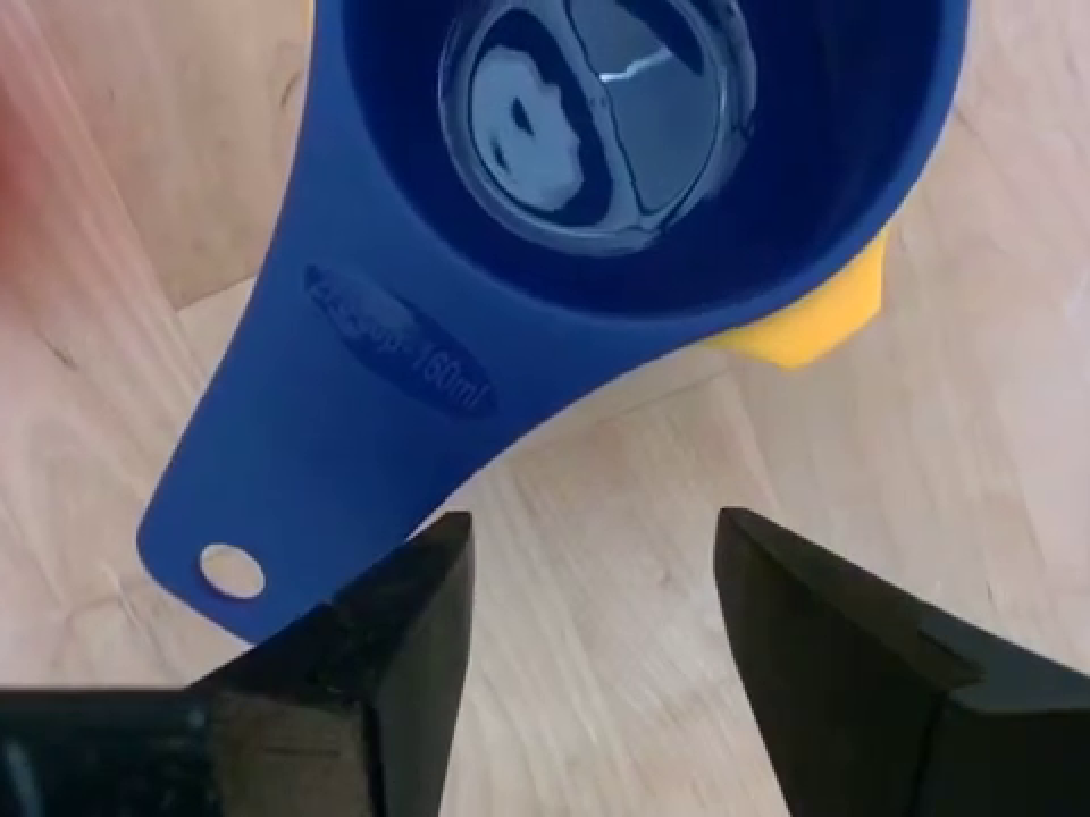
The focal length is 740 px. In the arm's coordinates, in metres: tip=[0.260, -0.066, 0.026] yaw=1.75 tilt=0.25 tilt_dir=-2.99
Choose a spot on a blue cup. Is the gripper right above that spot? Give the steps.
Blue cup: pixel (584, 137)
Spot straight below the gripper: (576, 493)
Offset right in the picture ≈ -0.002 m
Offset up in the picture ≈ 0.058 m
Picture right, in the arm's axes = (cos(yaw), sin(yaw)) = (cos(1.75), sin(1.75)) = (-0.178, 0.984)
Picture up, in the arm's axes = (-sin(yaw), cos(yaw)) = (-0.984, -0.178)
Move = offset right × picture right + offset up × picture up = -0.002 × (-0.178, 0.984) + 0.058 × (-0.984, -0.178) = (-0.057, -0.012) m
Target = tip + move = (0.260, -0.066) + (-0.057, -0.012) = (0.203, -0.078) m
Length of the move = √((-0.057)² + (-0.012)²) = 0.058 m
Lined up (within 0.02 m)? 0.058 ≥ 0.02, so no
